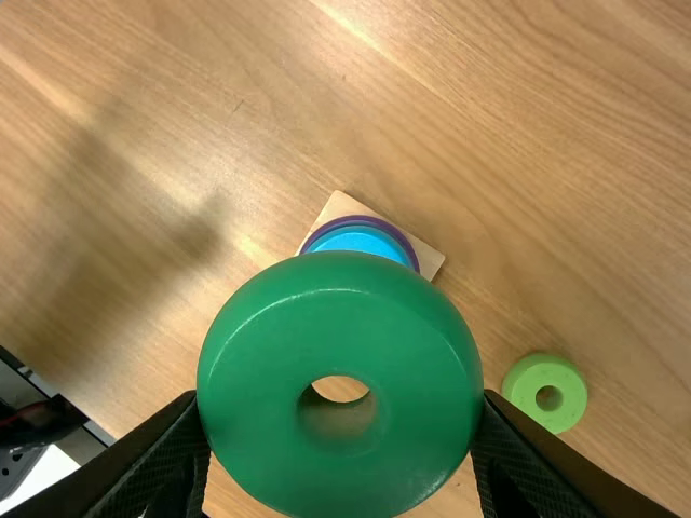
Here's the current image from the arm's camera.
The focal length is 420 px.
Where along the depth axis is the spot at (204, 367), counting from the camera in cm? Return JSON. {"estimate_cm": 8.2}
quick check: the spot at (338, 463) or the spot at (661, 28) closer to cam? Return JSON. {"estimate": "spot at (338, 463)"}
How far back from the lens is the spot at (587, 135) in cm? Return JSON. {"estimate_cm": 27.6}
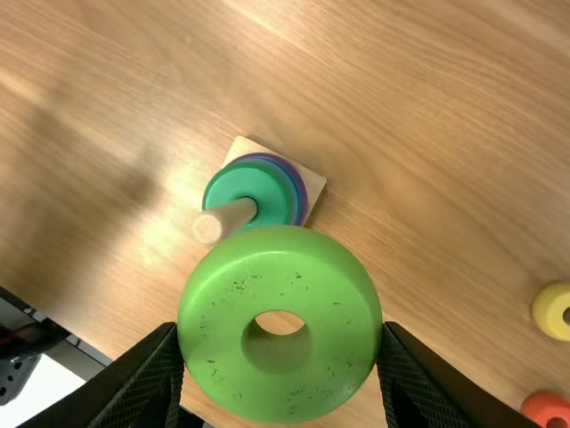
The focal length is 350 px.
Where along the depth axis is the wooden peg at pixel (224, 222), counting from the camera in cm? Return JSON. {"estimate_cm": 16.1}
quick check: the spot at (427, 230) or the spot at (145, 341) closer to cam? Return JSON. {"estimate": "spot at (145, 341)"}
How far back from the lens is the spot at (409, 48) in cm? Return JSON. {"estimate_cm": 29.1}
